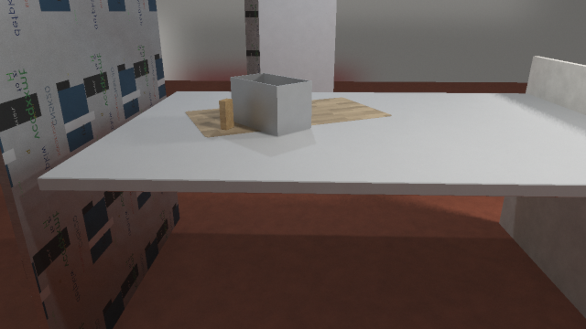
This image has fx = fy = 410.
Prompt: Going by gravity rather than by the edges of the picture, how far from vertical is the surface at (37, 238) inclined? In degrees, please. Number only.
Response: 0

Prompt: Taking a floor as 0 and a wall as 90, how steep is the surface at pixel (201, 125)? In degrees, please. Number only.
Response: 1

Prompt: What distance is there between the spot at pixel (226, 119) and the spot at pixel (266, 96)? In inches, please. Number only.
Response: 5.5

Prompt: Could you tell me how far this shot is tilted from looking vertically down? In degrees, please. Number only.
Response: 69

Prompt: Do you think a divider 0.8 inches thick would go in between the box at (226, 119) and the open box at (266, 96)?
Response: Yes

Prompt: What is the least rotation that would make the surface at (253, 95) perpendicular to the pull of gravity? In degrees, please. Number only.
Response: 90

